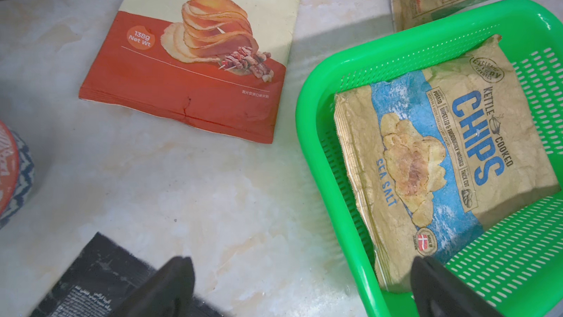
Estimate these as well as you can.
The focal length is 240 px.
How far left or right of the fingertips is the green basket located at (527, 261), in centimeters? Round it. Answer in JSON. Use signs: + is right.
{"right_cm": 23}
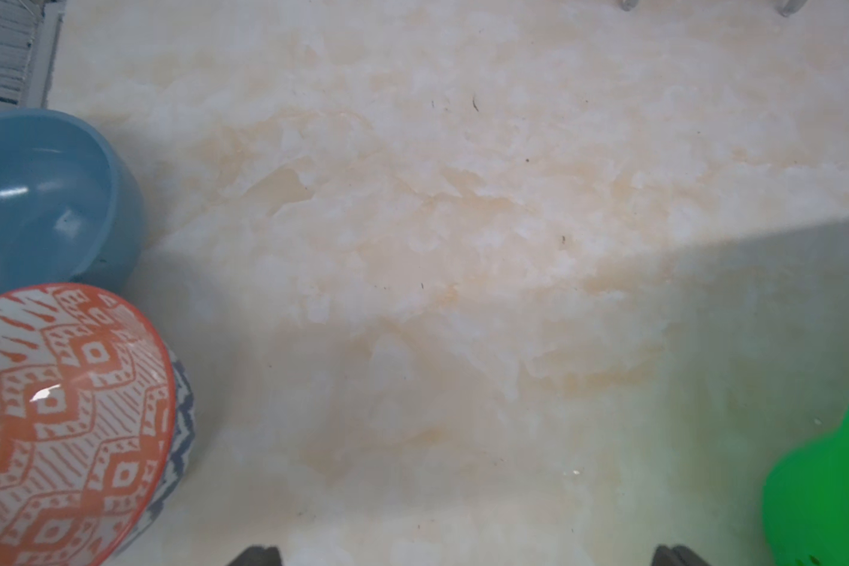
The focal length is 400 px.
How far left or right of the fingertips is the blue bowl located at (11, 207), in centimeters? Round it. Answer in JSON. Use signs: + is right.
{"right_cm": -24}
